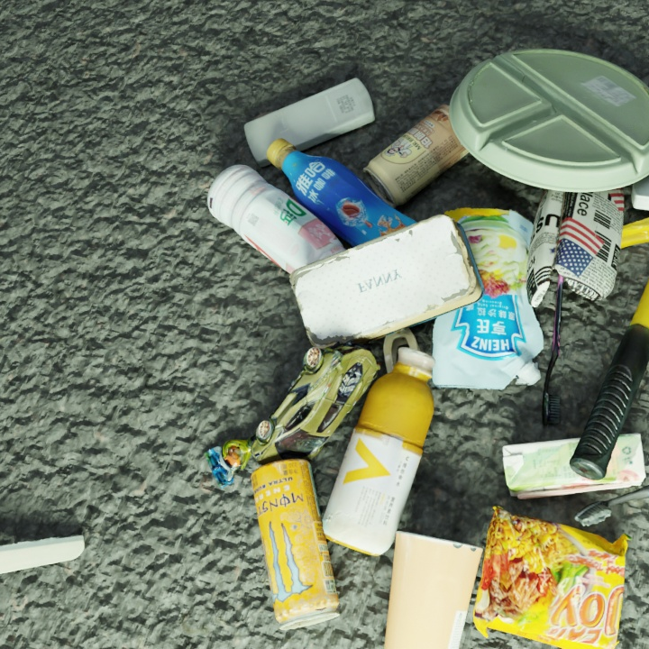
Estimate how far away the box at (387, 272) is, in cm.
78.4
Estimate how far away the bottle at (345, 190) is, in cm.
88.2
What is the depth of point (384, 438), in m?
0.733
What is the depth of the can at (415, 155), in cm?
89.1
